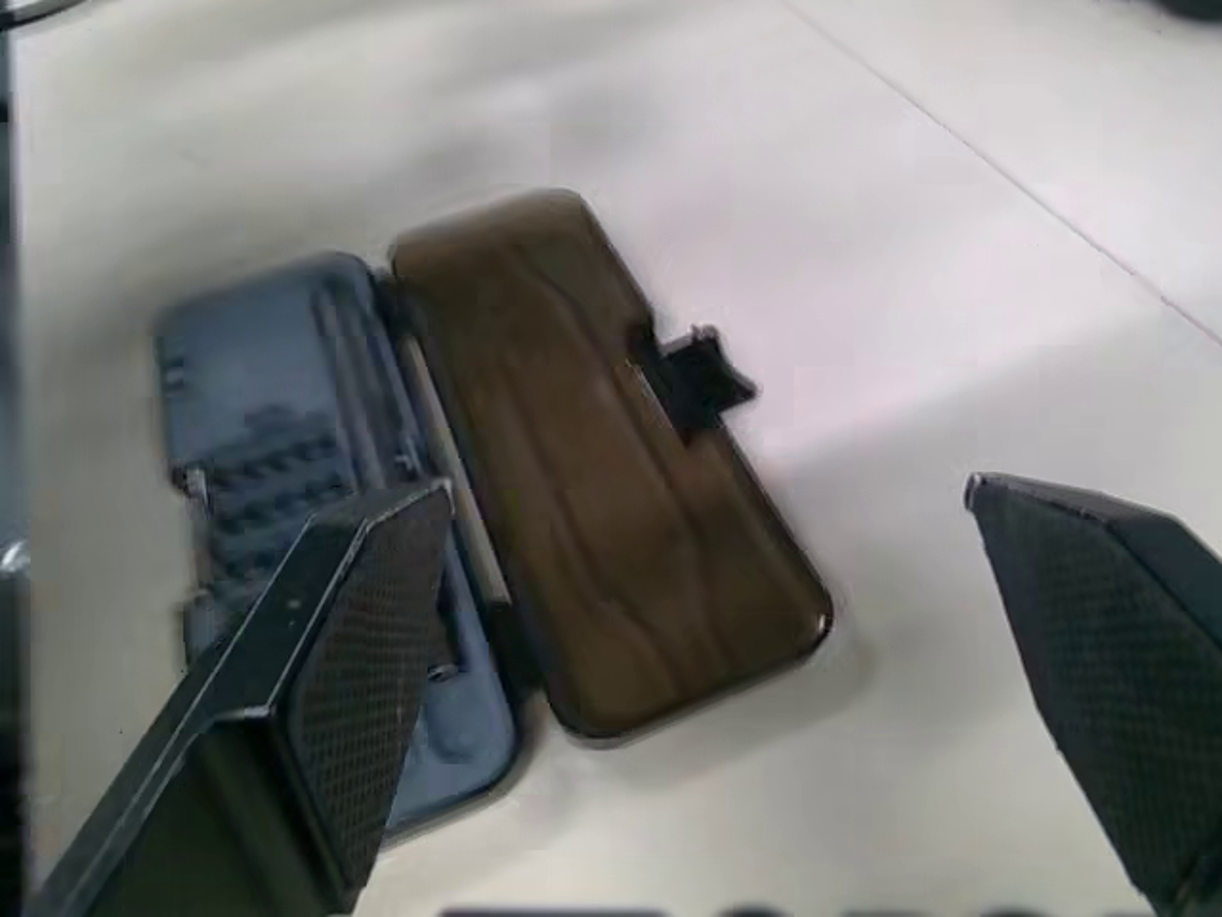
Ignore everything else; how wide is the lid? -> 9.5cm
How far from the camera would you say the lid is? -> 23.4cm
